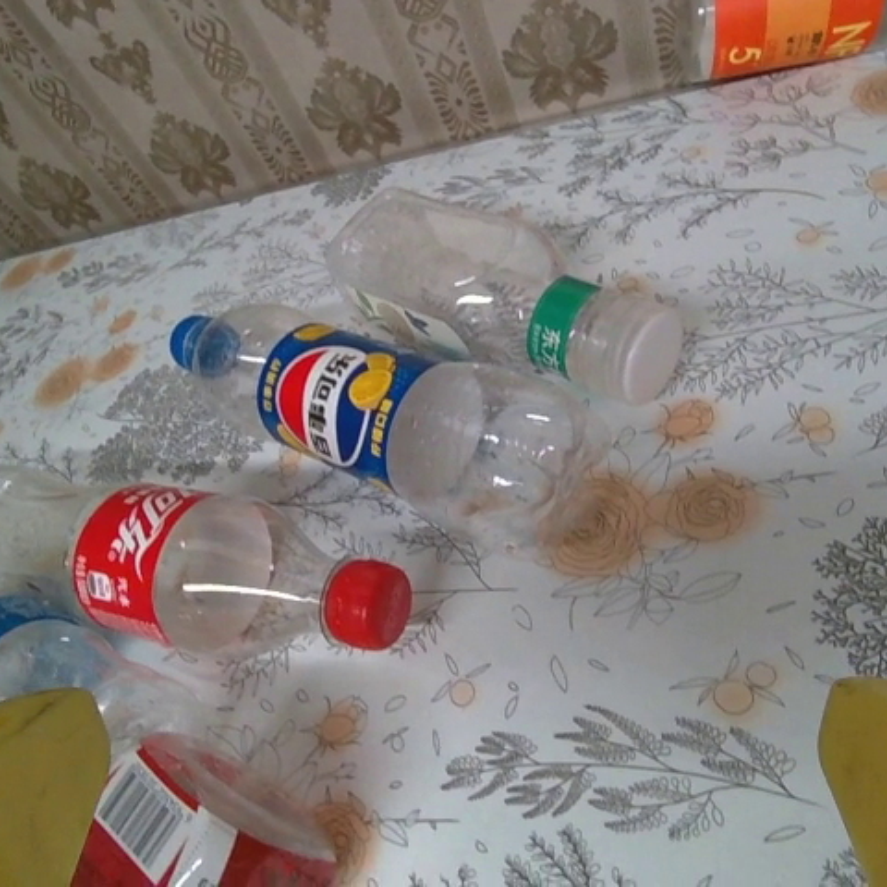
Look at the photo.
Query: For the green label to end up at the red-capped Coca-Cola bottle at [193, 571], does it shift right or left?
A. left B. right
Result: A.
Query: To place the green label at the red-capped Coca-Cola bottle, would a person move it down or up in the picture?
A. down B. up
Result: A.
